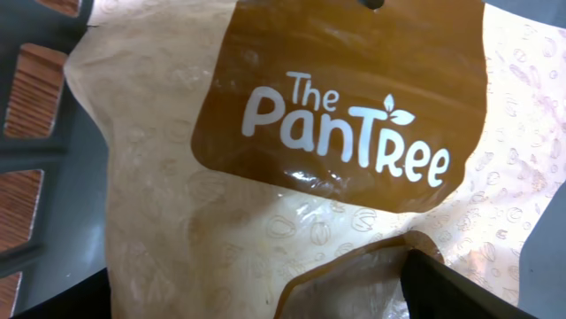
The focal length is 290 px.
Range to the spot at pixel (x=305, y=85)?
The depth is 2.8 in.
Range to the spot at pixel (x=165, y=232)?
The depth is 2.6 in.
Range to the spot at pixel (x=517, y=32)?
The depth is 3.6 in.
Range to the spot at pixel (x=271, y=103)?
The depth is 2.8 in.
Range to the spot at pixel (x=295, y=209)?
The depth is 2.8 in.
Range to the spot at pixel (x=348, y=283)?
The depth is 3.2 in.
